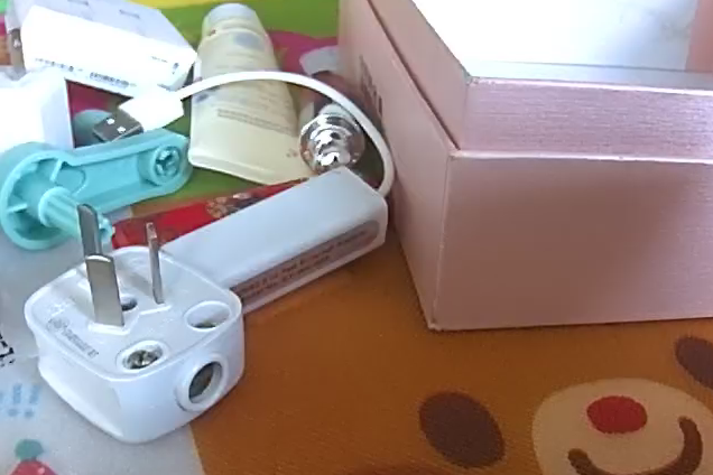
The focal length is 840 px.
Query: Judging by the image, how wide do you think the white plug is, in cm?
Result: 4.9 centimeters
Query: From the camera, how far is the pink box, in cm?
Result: 20.0 centimeters
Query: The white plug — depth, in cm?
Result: 17.6 centimeters
